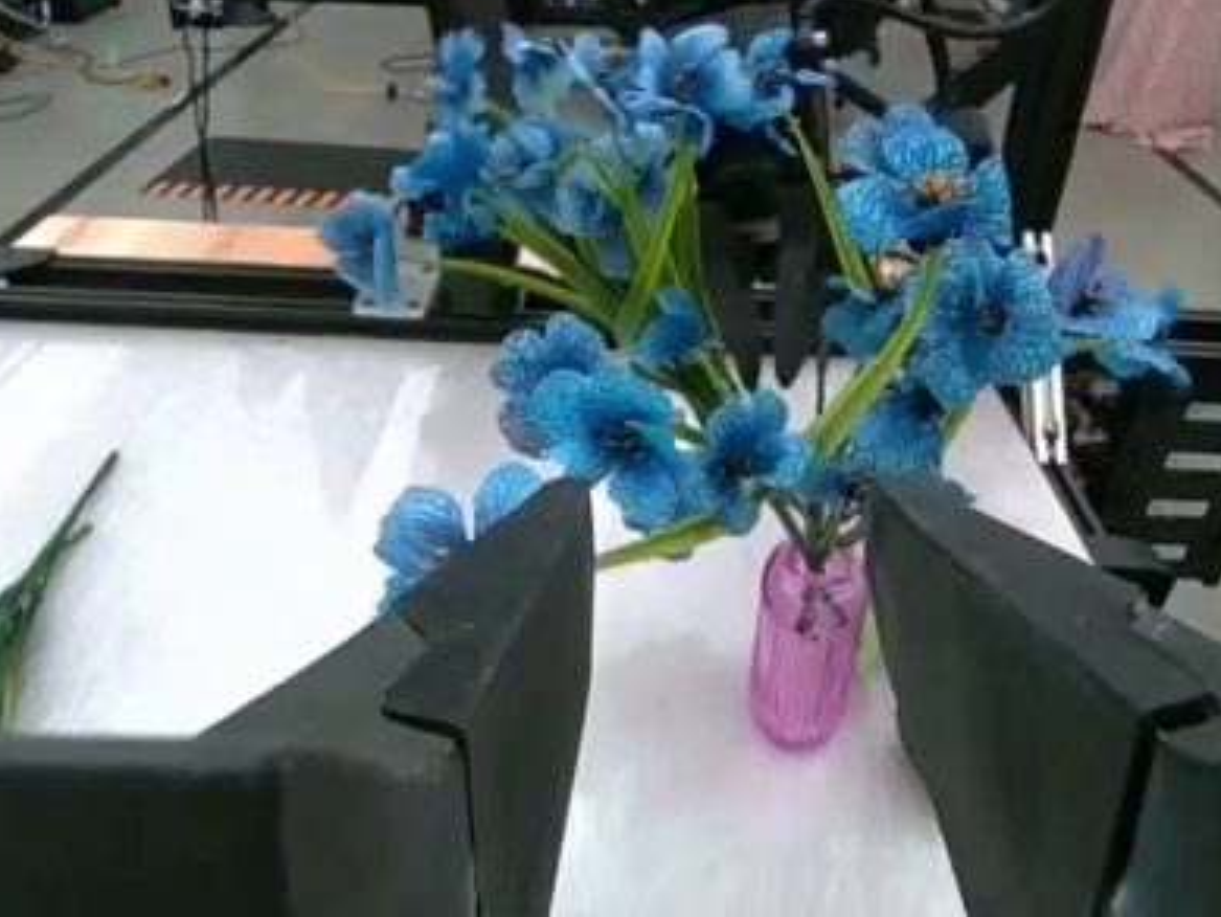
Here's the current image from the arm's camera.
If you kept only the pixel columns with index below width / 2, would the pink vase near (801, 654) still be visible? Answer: no
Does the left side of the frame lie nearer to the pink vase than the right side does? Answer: no
